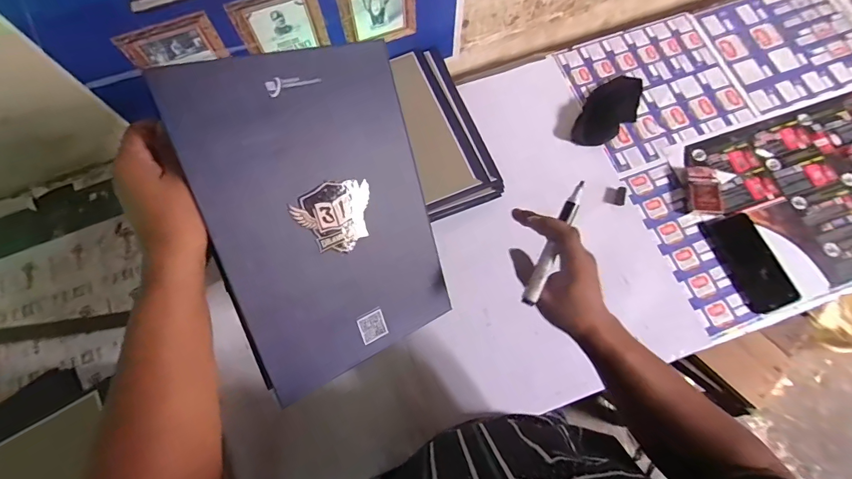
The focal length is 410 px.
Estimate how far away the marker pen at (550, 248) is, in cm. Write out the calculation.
Opposite edges: (584, 182), (526, 304)
Physical span across the line of sight ≈ 13.8 cm
Span in pixels = √((584 - 526)² + (304 - 182)²) = 135 px
Depth = focal length · physical span / span in pixels = 410 · 13.8 / 135 = 41.9 cm
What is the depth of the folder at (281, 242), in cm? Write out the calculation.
Opposite edges: (167, 65), (298, 400)
Physical span across the line of sight ≈ 34.7 cm
Span in pixels = √((298 - 167)² + (400 - 65)²) = 360 px
Depth = focal length · physical span / span in pixels = 410 · 34.7 / 360 = 39.5 cm
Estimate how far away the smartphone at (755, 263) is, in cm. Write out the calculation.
Opposite edges: (717, 218), (777, 309)
Physical span across the line of sight ≈ 18.1 cm
Span in pixels = √((777 - 717)² + (309 - 218)²) = 109 px
Depth = focal length · physical span / span in pixels = 410 · 18.1 / 109 = 68.1 cm
